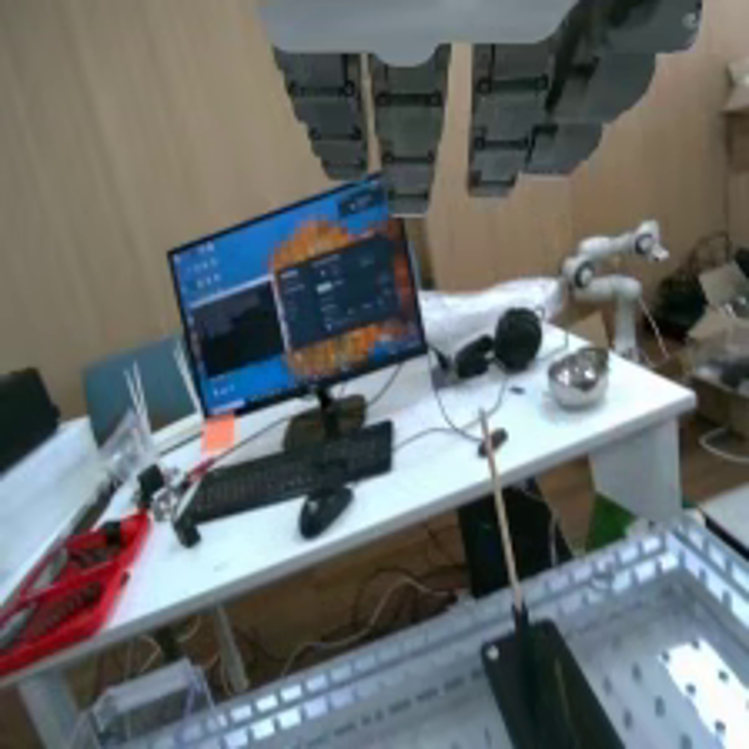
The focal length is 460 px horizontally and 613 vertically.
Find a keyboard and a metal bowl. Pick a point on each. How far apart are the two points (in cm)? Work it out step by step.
Keyboard: pixel (366, 453), depth ≈ 91.2 cm
Metal bowl: pixel (580, 379), depth ≈ 83.7 cm
Gap across the image ≈ 40.9 cm
Depth gap = 91.2 - 83.7 = 7.5 cm
Straight-line distance = √(gap across the image² + depth gap²) = √(40.9² + 7.5²) = 41.6 cm
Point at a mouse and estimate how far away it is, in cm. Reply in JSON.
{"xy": [322, 509], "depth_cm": 76.6}
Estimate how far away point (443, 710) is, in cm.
39.1
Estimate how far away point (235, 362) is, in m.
1.084
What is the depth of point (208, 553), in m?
0.807
